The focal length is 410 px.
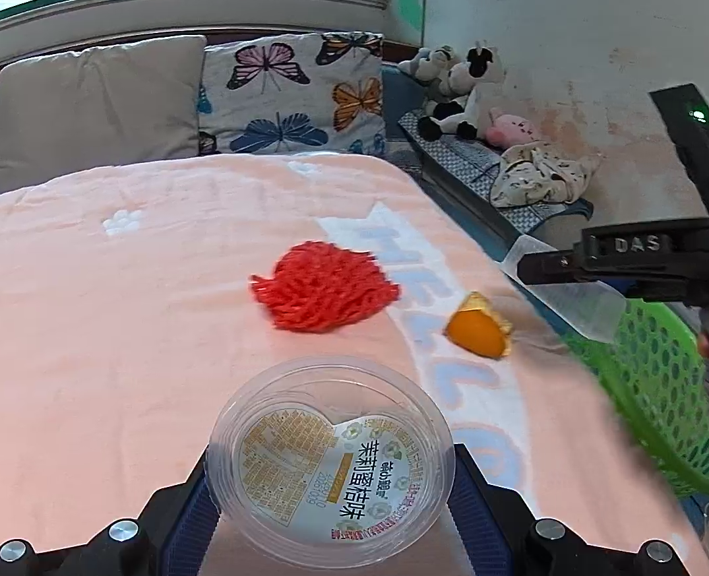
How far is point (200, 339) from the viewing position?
0.239 metres

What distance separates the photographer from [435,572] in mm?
153

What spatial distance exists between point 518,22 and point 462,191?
2.146 feet

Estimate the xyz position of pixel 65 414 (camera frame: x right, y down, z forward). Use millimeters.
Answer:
(-160, 64, 176)

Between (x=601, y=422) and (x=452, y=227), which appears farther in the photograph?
(x=452, y=227)

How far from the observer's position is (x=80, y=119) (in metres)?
0.778

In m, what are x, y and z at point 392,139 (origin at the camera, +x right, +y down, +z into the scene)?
(0.131, -0.513, 1.331)

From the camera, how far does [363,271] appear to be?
26.7cm

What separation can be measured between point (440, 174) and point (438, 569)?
1.245m

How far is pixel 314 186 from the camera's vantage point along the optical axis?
43.4 cm

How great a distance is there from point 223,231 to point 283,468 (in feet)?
0.894

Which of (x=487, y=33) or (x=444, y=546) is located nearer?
(x=444, y=546)

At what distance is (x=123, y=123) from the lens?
32.87 inches

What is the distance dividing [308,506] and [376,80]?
126.4 cm

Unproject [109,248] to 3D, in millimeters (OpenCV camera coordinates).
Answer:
(-203, -40, 296)

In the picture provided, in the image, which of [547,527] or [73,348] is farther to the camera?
[73,348]

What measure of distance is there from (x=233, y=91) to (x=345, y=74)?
32.5 cm

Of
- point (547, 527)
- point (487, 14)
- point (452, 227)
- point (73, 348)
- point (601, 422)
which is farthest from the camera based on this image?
point (487, 14)

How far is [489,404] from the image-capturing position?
0.242 m

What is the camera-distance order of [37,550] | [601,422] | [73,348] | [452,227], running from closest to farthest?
[37,550]
[73,348]
[601,422]
[452,227]

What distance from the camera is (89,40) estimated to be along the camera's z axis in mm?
1193

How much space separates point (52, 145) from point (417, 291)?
0.982 m

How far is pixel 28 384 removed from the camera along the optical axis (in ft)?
0.599
